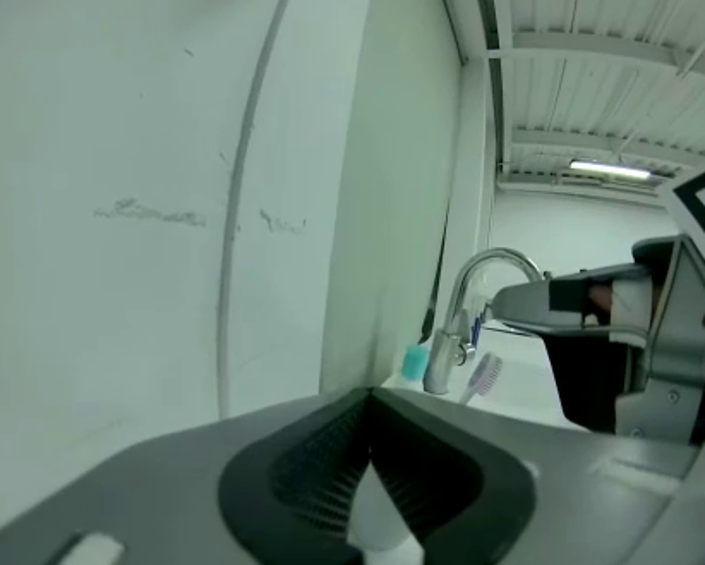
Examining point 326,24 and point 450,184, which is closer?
point 326,24

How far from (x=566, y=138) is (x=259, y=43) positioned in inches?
159.76

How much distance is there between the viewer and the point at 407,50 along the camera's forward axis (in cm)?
69.5

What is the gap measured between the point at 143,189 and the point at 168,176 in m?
0.013

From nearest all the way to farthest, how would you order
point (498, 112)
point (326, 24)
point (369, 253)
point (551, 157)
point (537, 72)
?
point (326, 24) → point (369, 253) → point (537, 72) → point (498, 112) → point (551, 157)

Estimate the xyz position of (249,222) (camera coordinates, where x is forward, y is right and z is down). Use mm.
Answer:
(136, -57, -33)

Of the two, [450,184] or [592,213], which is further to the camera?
[592,213]

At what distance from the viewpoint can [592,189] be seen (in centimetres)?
307.1

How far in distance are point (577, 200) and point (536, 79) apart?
105.07 inches

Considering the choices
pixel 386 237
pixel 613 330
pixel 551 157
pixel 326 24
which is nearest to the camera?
pixel 613 330

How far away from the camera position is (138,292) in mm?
97

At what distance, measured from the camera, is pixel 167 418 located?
112mm

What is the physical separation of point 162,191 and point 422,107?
3.662ft

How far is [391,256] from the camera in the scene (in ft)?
2.804

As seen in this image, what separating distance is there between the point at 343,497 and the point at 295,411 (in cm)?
4.2

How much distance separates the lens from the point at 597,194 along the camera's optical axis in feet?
10.039

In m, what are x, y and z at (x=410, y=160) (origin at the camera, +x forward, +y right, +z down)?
(0.873, 0.211, -0.448)

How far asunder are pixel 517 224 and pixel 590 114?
218.9 cm

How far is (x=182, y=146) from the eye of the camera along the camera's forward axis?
100mm

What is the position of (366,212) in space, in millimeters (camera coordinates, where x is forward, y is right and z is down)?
(637, 34, -178)

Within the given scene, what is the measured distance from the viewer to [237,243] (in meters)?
0.132

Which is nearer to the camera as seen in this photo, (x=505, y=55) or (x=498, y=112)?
(x=505, y=55)

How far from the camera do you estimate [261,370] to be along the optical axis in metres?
0.161
